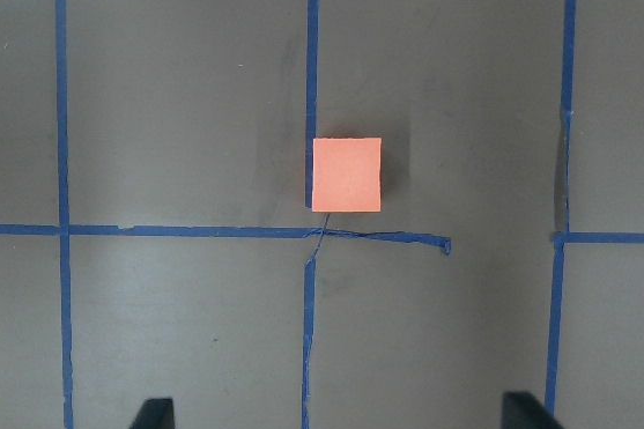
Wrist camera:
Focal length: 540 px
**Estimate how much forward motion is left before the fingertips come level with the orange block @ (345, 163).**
0.311 meters from the fingertips.

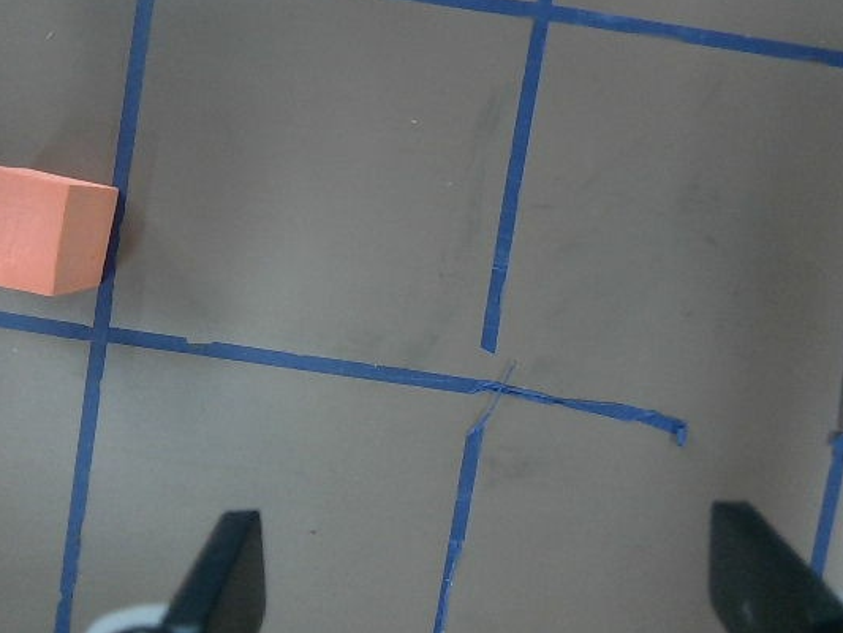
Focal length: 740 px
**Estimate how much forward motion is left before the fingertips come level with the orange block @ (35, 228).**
0.249 meters from the fingertips.

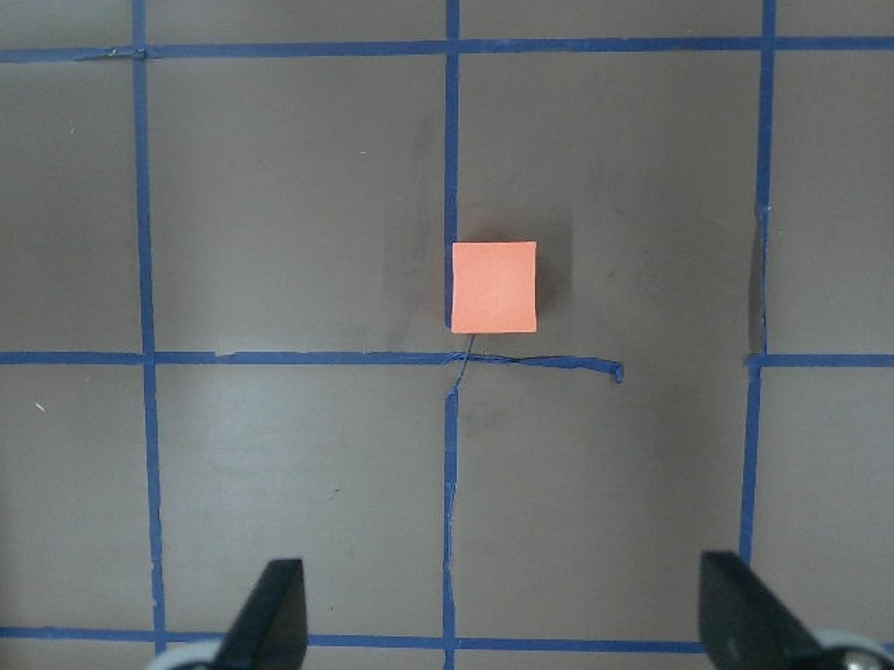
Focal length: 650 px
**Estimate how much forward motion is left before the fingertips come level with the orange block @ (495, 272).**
0.302 meters from the fingertips.

